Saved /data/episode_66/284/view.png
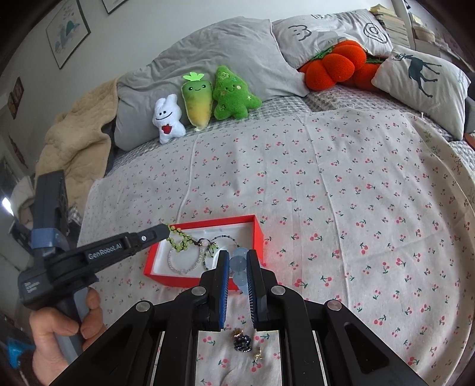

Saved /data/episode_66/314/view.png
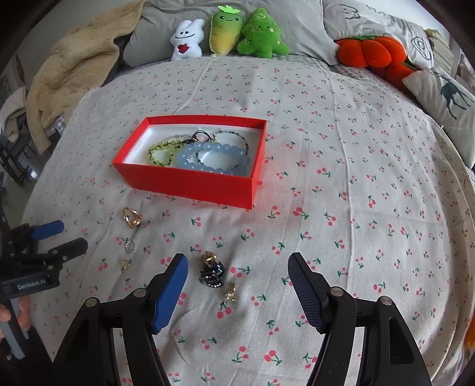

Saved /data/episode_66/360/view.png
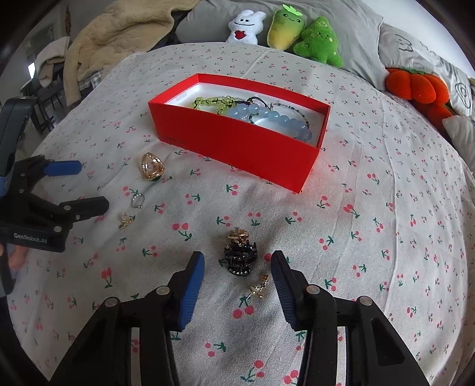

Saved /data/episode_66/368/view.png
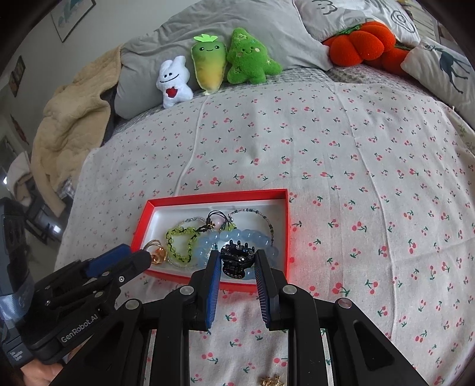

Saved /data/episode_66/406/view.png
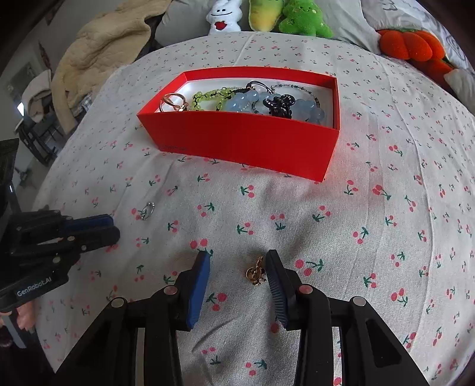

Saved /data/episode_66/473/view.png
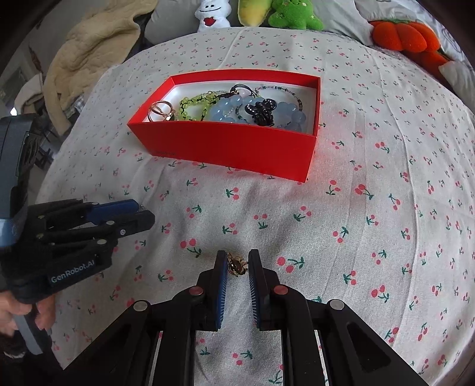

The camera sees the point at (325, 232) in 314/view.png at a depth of 18 cm.
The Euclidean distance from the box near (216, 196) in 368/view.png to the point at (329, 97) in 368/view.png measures 31 cm.
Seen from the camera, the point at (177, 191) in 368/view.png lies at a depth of 29 cm.
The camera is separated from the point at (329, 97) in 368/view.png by 28 cm.
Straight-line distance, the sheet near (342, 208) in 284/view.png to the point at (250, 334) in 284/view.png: 24 cm.
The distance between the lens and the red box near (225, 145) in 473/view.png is 14 cm.
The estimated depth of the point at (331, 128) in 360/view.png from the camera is 21 cm.
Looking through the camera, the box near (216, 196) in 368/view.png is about 19 cm away.
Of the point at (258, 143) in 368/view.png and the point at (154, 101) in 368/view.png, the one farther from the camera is the point at (154, 101) in 368/view.png.
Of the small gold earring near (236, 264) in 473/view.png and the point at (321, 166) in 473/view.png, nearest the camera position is the small gold earring near (236, 264) in 473/view.png.
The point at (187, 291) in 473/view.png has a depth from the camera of 8 cm.
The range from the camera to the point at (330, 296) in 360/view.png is 7 cm.
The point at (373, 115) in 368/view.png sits 24 cm from the camera.
